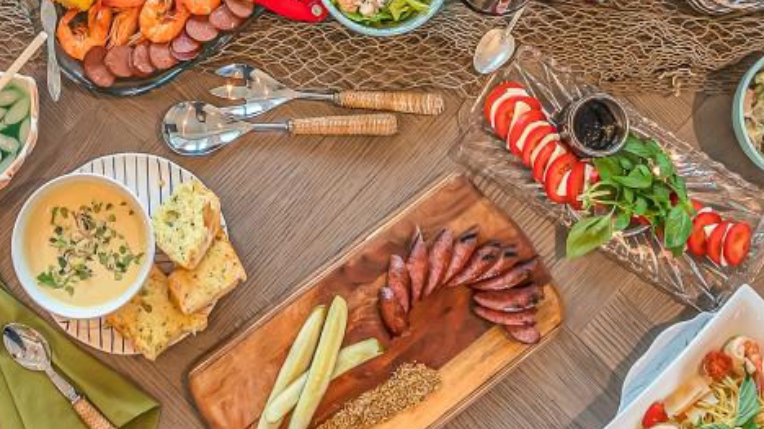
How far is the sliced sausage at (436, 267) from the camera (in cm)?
213.5
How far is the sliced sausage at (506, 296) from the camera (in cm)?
212.5
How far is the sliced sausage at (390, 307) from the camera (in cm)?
212.1
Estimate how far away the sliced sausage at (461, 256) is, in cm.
214.1
